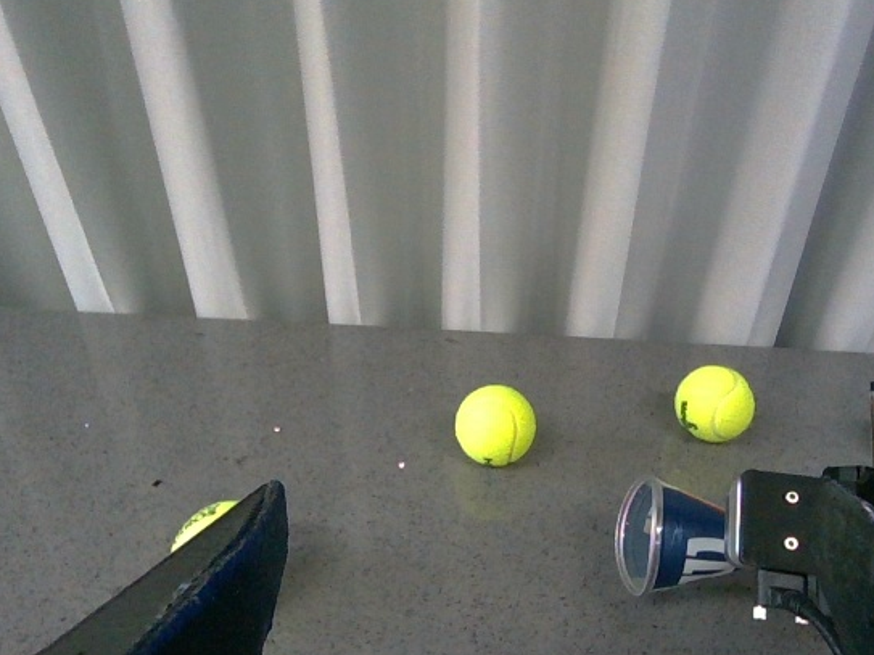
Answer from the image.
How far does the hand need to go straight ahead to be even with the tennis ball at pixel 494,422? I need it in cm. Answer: 35.6 cm
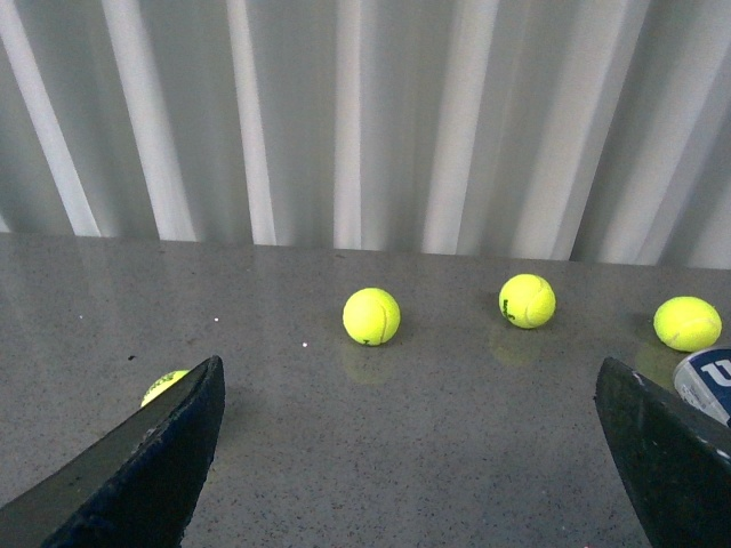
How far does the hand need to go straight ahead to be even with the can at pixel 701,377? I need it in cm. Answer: 19.8 cm
